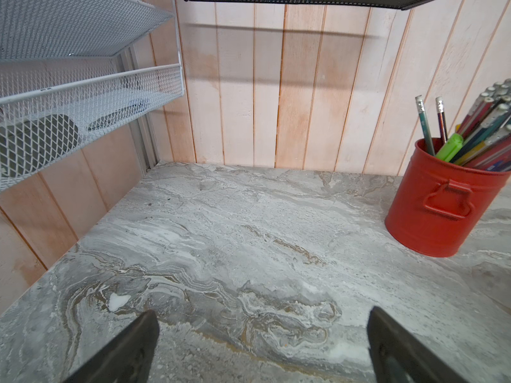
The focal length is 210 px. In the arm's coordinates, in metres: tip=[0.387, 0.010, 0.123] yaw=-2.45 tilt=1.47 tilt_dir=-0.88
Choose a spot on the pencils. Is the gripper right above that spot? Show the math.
Pencils: at (497, 126)
Going straight down, the gripper lands: below the picture
Gap right in the picture ≈ 0.206 m
Gap up in the picture ≈ 0.136 m
Picture right, in the arm's axes = (cos(yaw), sin(yaw)) = (cos(-2.45), sin(-2.45)) = (-0.770, -0.638)
Picture up, in the arm's axes = (-sin(yaw), cos(yaw)) = (0.638, -0.770)
Move = gap right × picture right + gap up × picture up = 0.206 × (-0.770, -0.638) + 0.136 × (0.638, -0.770) = (-0.072, -0.236) m
Target = tip + move = (0.387, 0.010) + (-0.072, -0.236) = (0.315, -0.226) m
Distance to move = √((-0.072)² + (-0.236)²) = 0.247 m
Lined up (within 0.02 m)? 0.247 ≥ 0.02, so no
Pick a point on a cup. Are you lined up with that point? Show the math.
Cup: at (438, 206)
Going straight down, the gripper lands: below the picture
Gap right in the picture ≈ 0.201 m
Gap up in the picture ≈ 0.145 m
Picture right, in the arm's axes = (cos(yaw), sin(yaw)) = (cos(-2.45), sin(-2.45)) = (-0.770, -0.638)
Picture up, in the arm's axes = (-sin(yaw), cos(yaw)) = (0.638, -0.770)
Move = gap right × picture right + gap up × picture up = 0.201 × (-0.770, -0.638) + 0.145 × (0.638, -0.770) = (-0.062, -0.240) m
Target = tip + move = (0.387, 0.010) + (-0.062, -0.240) = (0.325, -0.230) m
Distance to move = √((-0.062)² + (-0.240)²) = 0.248 m
Lined up (within 0.02 m)? 0.248 ≥ 0.02, so no
